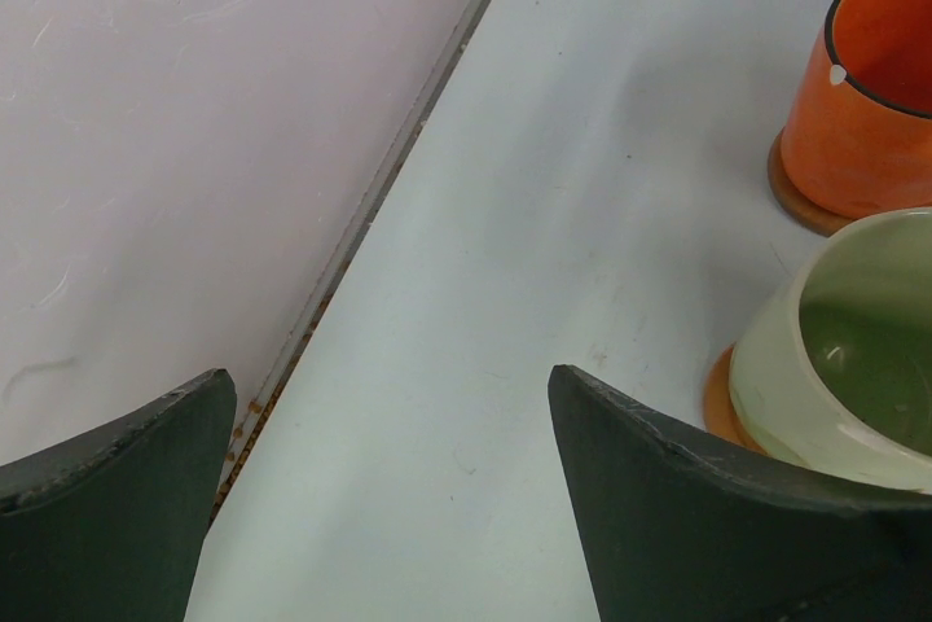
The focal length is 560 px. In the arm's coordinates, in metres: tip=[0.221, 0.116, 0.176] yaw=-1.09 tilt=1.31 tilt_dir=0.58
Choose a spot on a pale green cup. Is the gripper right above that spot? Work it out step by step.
Pale green cup: pixel (835, 363)
Spot straight below the gripper: (504, 471)
Error right in the picture: about 0.156 m
Error up in the picture: about 0.038 m
Picture right, in the arm's axes = (cos(yaw), sin(yaw)) = (cos(-1.09), sin(-1.09)) = (0.462, -0.887)
Picture up, in the arm's axes = (-sin(yaw), cos(yaw)) = (0.887, 0.462)
Move = error right * picture right + error up * picture up = 0.156 * (0.462, -0.887) + 0.038 * (0.887, 0.462) = (0.106, -0.121) m
New position = tip + move = (0.221, 0.116) + (0.106, -0.121) = (0.327, -0.005) m
Distance to move = sqrt(0.106^2 + (-0.121)^2) = 0.161 m
Lined up (within 0.02 m)? 0.161 >= 0.02, so no
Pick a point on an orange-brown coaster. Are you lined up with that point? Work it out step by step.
Orange-brown coaster: pixel (816, 217)
Spot straight below the gripper: (504, 471)
Error right in the picture: about 0.169 m
Error up in the picture: about 0.114 m
Picture right, in the arm's axes = (cos(yaw), sin(yaw)) = (cos(-1.09), sin(-1.09)) = (0.462, -0.887)
Picture up, in the arm's axes = (-sin(yaw), cos(yaw)) = (0.887, 0.462)
Move = error right * picture right + error up * picture up = 0.169 * (0.462, -0.887) + 0.114 * (0.887, 0.462) = (0.179, -0.097) m
New position = tip + move = (0.221, 0.116) + (0.179, -0.097) = (0.400, 0.019) m
Distance to move = sqrt(0.179^2 + (-0.097)^2) = 0.204 m
Lined up (within 0.02 m)? 0.204 >= 0.02, so no
